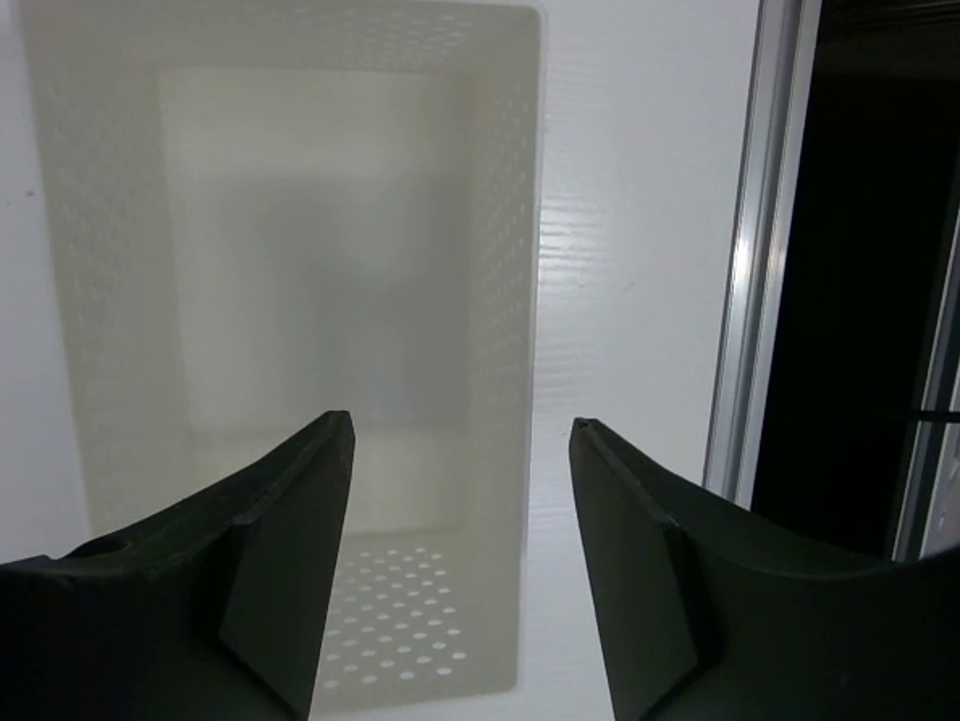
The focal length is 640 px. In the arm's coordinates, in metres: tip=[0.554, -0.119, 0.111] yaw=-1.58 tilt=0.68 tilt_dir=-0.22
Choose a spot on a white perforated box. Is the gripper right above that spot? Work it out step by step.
White perforated box: at (291, 175)
Where the gripper would land: (409, 338)
Gap right in the picture: about -0.045 m
Gap up in the picture: about 0.067 m
Picture right, in the arm's axes = (cos(yaw), sin(yaw)) = (cos(-1.58), sin(-1.58)) = (-0.009, -1.000)
Picture up, in the arm's axes = (-sin(yaw), cos(yaw)) = (1.000, -0.009)
Move = gap right * picture right + gap up * picture up = -0.045 * (-0.009, -1.000) + 0.067 * (1.000, -0.009) = (0.067, 0.044) m
Goal = tip + move = (0.554, -0.119) + (0.067, 0.044) = (0.621, -0.075) m
Distance to move = sqrt(0.067^2 + 0.044^2) = 0.080 m
Lined up (within 0.02 m)? 0.080 >= 0.02, so no
